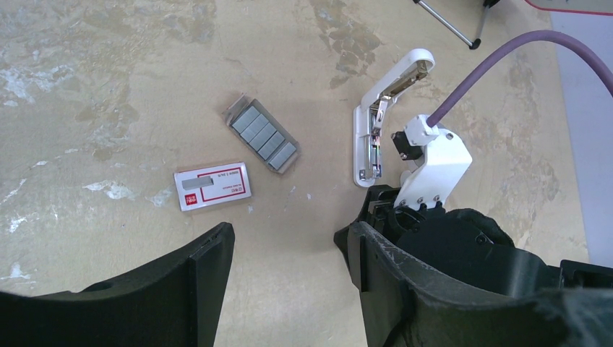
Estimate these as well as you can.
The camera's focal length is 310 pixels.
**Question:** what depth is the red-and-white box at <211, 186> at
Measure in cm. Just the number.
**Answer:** 30

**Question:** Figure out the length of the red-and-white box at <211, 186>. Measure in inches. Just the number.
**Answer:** 3

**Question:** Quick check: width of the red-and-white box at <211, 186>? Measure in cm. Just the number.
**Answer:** 4

